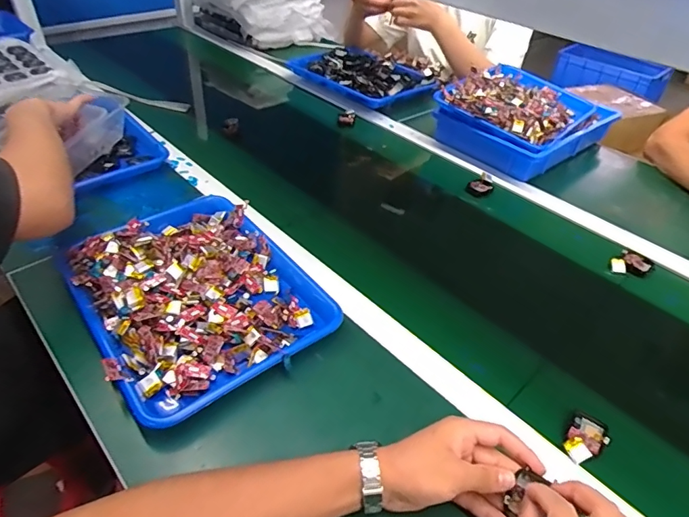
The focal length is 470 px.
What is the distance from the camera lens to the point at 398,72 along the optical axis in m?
1.12

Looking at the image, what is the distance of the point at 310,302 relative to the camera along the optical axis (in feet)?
1.97

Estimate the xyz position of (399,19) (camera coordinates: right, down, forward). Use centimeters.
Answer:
(11.9, -51.4, 101.1)

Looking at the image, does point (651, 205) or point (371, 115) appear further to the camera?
point (371, 115)

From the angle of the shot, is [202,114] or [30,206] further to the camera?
[202,114]

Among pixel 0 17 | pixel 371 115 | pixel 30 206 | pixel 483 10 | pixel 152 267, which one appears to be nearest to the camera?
pixel 483 10

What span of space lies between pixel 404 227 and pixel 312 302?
34.87 inches

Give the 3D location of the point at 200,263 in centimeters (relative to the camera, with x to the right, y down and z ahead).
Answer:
(-18.3, 0.6, 59.6)

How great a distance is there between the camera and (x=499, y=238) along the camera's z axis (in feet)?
4.21

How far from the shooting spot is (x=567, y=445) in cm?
46.6

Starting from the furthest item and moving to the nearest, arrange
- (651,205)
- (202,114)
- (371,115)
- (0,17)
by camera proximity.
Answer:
(202,114) → (0,17) → (371,115) → (651,205)

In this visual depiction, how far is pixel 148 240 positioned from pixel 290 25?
3.046ft

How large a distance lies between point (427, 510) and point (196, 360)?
27.9cm

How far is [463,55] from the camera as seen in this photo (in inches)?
40.19

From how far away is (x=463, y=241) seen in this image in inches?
52.86

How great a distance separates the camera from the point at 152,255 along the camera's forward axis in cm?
59.8

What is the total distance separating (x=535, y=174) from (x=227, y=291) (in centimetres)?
58.5

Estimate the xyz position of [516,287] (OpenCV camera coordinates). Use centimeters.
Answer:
(46.3, 8.0, 126.8)

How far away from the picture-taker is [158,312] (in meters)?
0.54

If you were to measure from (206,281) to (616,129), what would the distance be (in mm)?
2202

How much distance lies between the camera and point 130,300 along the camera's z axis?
0.55 metres

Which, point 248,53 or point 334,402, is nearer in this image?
point 334,402

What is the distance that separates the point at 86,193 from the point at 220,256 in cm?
28.4
